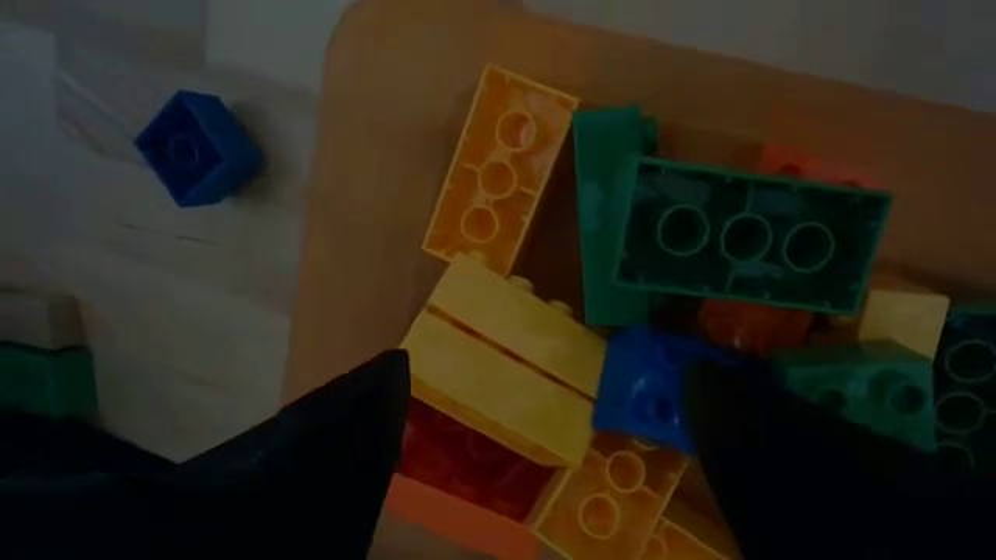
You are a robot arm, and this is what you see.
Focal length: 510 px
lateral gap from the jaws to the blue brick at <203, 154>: 126 mm to the left
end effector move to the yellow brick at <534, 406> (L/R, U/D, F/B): 1 mm to the left, 33 mm down, 34 mm forward
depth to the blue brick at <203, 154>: 194 mm
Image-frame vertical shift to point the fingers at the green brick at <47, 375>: down
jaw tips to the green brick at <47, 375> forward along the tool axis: 120 mm
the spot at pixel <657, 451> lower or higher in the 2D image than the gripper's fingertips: lower
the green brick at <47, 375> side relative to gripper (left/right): left
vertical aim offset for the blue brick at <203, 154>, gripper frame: 34 mm up
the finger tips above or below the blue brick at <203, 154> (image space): below
